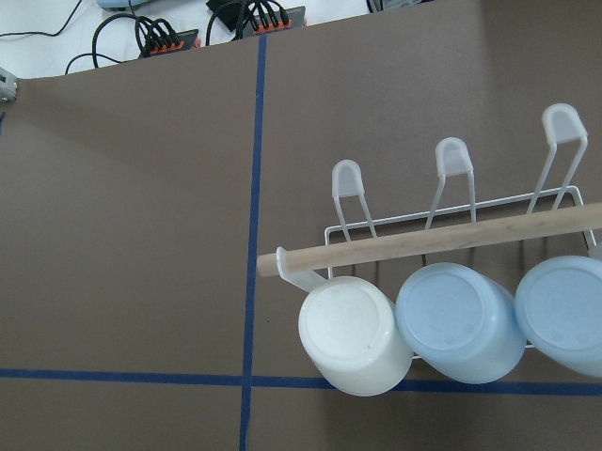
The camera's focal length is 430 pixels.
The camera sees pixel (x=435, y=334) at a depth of 0.239 m.
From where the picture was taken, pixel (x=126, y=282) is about 0.495 m away.
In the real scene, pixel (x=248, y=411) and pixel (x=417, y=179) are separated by 0.278 m, point to point.
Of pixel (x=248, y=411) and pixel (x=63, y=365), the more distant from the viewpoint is pixel (x=63, y=365).
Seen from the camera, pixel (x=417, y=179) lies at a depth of 0.430 m.
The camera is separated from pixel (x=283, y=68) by 0.509 m.
